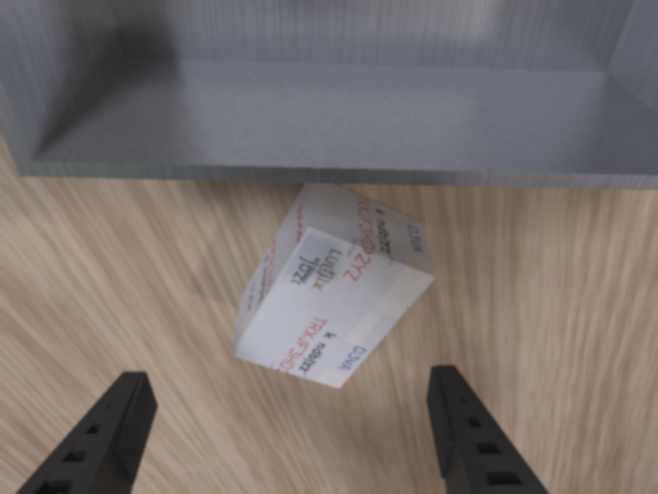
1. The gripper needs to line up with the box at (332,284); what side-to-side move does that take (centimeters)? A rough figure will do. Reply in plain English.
To be in line with the box at (332,284), the fingertips should slide 1 centimeter to the right.
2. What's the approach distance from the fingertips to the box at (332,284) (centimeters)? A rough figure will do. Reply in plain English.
The fingertips would draw level with the box at (332,284) after a forward move of 4 centimeters.
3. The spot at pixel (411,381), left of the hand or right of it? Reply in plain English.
With respect to the fingers, the spot at pixel (411,381) is located on the right.
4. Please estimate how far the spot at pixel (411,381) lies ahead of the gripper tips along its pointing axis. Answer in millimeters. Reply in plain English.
The remaining forward travel before the fingers are even with the spot at pixel (411,381) is 72 millimeters.
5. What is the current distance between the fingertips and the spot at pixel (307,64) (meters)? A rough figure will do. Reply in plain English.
Straight-line range from the fingertips to the spot at pixel (307,64): 0.08 meters.
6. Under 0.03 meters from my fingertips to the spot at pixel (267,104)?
No
